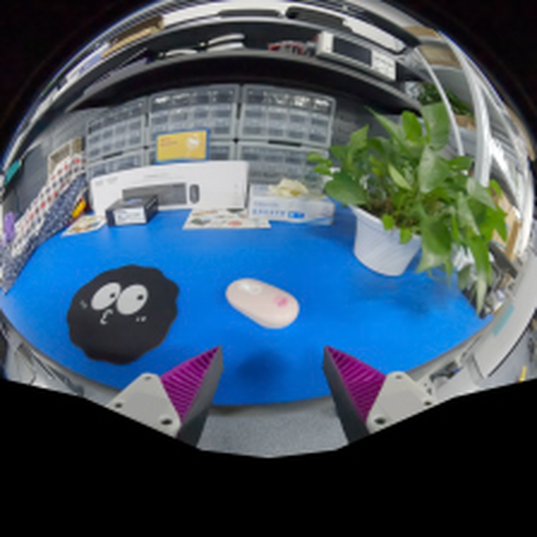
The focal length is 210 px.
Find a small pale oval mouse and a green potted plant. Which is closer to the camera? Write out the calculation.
Small pale oval mouse: at (269, 305), depth: about 25.2 cm
Green potted plant: at (442, 219), depth: about 19.1 cm
Comparison: 19.1 < 25.2
Closer: green potted plant
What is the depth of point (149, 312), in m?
0.249
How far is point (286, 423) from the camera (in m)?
0.780
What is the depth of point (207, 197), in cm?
55.3
